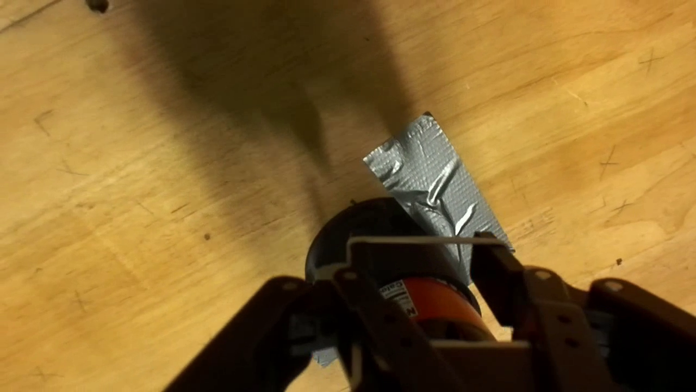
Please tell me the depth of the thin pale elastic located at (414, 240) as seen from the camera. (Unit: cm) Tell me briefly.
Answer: The thin pale elastic located at (414, 240) sits 22.9 centimetres from the camera.
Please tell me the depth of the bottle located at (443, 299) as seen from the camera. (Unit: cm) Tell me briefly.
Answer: The bottle located at (443, 299) sits 18.4 centimetres from the camera.
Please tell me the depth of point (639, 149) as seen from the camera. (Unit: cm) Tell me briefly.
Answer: Point (639, 149) sits 26.7 centimetres from the camera.
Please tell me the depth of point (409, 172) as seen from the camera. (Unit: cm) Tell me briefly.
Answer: Point (409, 172) sits 24.8 centimetres from the camera.
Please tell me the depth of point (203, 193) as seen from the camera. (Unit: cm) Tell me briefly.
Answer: Point (203, 193) sits 23.5 centimetres from the camera.
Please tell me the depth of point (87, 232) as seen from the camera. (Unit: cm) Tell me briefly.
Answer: Point (87, 232) sits 23.4 centimetres from the camera.
